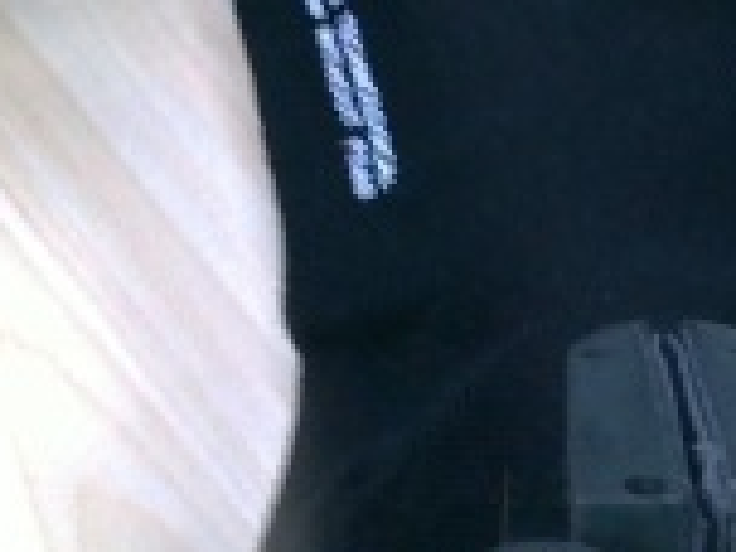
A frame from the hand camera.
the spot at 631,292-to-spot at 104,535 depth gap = 5.9 cm
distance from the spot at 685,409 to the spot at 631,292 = 4.3 cm
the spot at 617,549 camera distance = 6.6 cm
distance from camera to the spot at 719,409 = 7.3 cm
